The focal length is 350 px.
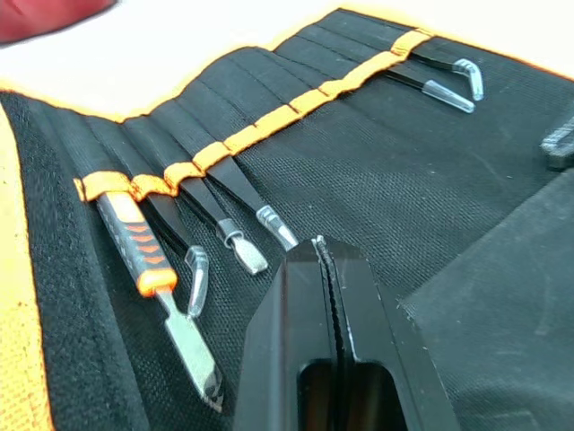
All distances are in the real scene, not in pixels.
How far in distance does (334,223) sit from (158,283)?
0.06 metres

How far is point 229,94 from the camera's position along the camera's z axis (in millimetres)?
164

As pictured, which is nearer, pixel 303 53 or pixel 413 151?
pixel 413 151

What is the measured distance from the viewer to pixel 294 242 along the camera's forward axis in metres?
0.11

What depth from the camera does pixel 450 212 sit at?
113mm

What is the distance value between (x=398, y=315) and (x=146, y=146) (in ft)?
0.40

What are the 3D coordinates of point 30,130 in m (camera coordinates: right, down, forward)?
(-0.090, -0.029, 0.125)

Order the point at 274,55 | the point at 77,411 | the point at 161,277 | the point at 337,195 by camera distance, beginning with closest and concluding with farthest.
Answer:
the point at 77,411
the point at 161,277
the point at 337,195
the point at 274,55

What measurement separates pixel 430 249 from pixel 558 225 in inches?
1.53

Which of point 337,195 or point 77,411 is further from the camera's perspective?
point 337,195

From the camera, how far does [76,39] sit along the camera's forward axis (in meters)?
0.25

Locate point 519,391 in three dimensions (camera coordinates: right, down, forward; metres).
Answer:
(0.052, 0.040, 0.078)

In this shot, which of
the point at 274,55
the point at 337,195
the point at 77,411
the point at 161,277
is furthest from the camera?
the point at 274,55

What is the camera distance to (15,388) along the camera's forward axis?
6.8cm

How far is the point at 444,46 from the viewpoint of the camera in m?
0.17

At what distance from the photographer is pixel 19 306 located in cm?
7.8

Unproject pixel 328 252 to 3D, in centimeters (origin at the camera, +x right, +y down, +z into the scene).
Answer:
(1.0, 0.9, 8.5)

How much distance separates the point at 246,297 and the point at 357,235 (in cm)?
4.0

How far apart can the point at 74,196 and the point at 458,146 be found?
0.435 ft

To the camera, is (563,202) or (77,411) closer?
(77,411)

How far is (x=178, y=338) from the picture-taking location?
8.9 cm

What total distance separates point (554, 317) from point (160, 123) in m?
0.16

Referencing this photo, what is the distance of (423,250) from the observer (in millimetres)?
107
